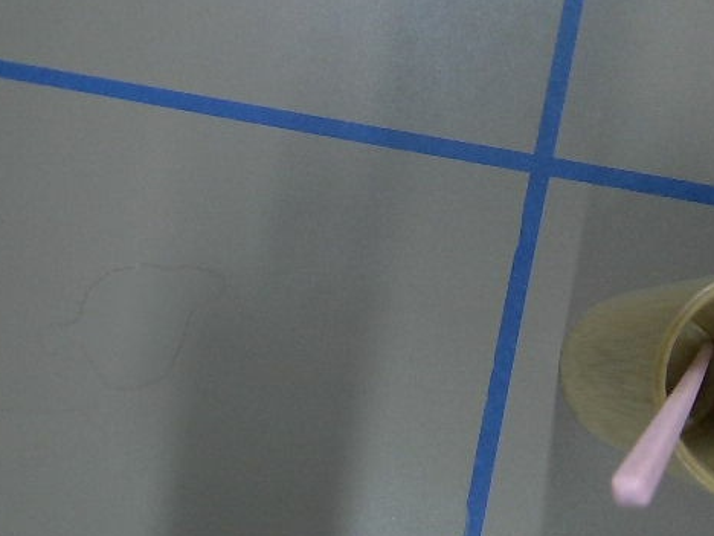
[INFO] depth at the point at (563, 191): 375 mm
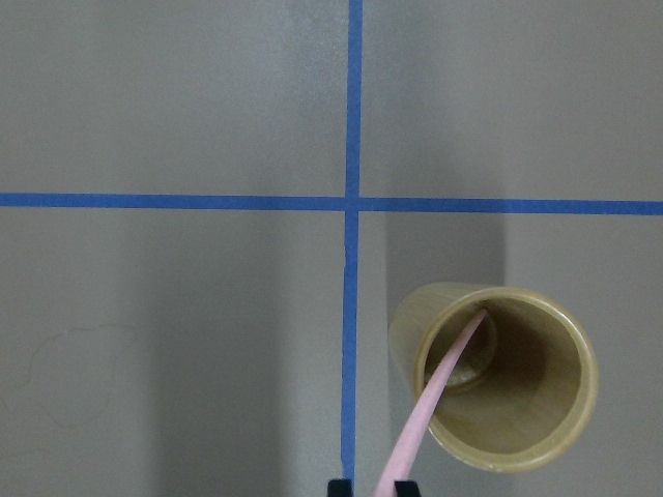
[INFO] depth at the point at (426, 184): 347 mm
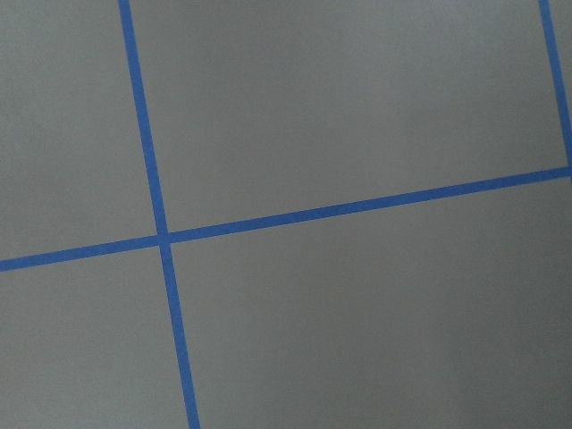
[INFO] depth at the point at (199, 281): 384 mm
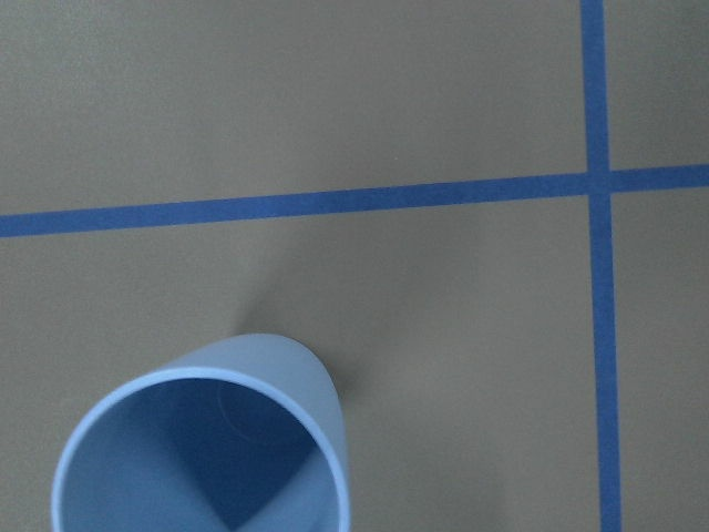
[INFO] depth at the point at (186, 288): 236 mm
